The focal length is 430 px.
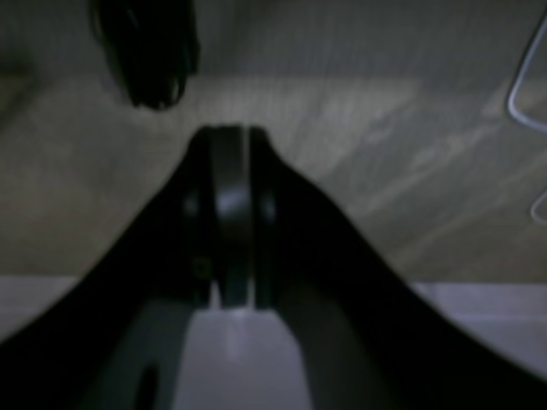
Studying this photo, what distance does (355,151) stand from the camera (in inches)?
32.08

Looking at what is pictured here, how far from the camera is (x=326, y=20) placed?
60.6 centimetres

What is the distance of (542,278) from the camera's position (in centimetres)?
126.7

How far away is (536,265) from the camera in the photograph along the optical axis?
3.958 ft

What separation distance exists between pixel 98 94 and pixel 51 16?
0.136 meters

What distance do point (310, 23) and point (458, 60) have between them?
0.813ft

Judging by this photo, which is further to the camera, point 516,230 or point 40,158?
point 516,230

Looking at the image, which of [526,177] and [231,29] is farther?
[526,177]

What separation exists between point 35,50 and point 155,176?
306mm

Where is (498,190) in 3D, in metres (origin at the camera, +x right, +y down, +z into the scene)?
(0.474, -0.031, 0.939)

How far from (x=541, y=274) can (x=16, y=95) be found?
134.5 centimetres

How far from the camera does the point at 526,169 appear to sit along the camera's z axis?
89.6 centimetres

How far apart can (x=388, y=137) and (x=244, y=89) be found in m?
0.286

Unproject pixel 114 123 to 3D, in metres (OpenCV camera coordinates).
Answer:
(-0.276, -0.142, 0.719)

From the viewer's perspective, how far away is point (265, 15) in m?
0.590

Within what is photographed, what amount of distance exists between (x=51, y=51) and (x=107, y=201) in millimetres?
345

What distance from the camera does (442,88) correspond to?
2.356 feet

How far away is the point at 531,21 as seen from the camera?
63.8 cm

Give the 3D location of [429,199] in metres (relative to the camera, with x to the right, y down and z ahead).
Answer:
(0.332, -0.013, 0.945)

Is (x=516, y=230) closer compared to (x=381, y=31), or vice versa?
(x=381, y=31)

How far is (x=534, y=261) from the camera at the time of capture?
1.183m
